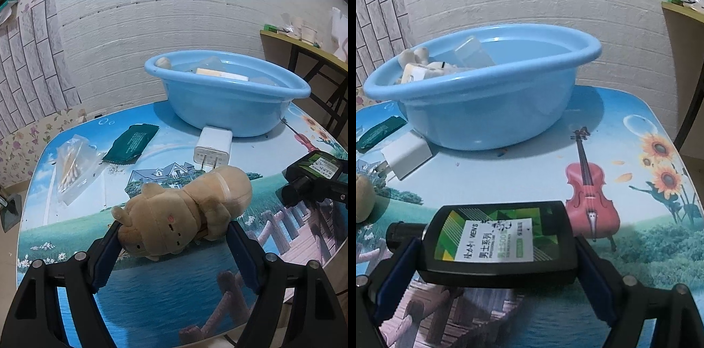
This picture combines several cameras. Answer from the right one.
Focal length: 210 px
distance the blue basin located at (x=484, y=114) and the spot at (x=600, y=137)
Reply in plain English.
5.1 inches
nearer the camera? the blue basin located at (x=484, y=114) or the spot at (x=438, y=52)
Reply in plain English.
the blue basin located at (x=484, y=114)
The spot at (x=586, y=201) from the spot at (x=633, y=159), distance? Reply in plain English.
3.1 inches
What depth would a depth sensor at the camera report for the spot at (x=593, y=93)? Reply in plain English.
It's about 11.3 inches away.
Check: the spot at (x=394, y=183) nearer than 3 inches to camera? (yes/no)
no
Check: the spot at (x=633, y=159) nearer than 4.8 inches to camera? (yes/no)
no
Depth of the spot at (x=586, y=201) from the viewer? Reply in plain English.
Approximately 6.3 inches.
